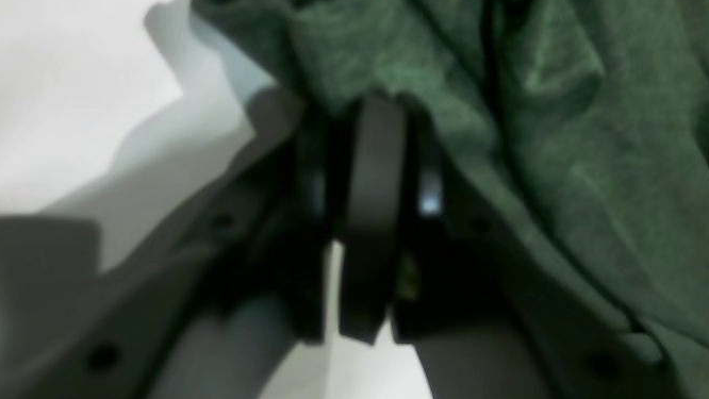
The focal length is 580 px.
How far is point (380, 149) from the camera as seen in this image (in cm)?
9.4

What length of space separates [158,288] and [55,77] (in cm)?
4.0

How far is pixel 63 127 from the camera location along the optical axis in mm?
91

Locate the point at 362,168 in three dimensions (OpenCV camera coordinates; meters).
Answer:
(0.001, -0.005, 0.094)

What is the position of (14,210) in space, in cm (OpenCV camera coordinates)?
(-5.2, 0.2, 9.0)

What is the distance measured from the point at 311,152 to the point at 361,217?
13 millimetres

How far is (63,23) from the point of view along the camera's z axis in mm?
87

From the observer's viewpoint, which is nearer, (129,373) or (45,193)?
(129,373)

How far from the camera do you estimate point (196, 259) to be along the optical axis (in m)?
0.08

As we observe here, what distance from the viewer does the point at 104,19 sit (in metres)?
0.09

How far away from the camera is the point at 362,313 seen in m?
0.10

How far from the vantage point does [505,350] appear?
0.07m

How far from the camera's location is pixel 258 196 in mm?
91

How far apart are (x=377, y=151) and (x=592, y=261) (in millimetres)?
117

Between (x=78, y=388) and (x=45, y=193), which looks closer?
(x=78, y=388)

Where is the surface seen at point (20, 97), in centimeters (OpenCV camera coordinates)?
(-5.0, -1.5, 8.6)

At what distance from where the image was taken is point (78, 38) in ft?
0.29

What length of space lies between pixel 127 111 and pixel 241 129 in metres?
0.02

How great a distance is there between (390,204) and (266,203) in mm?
19
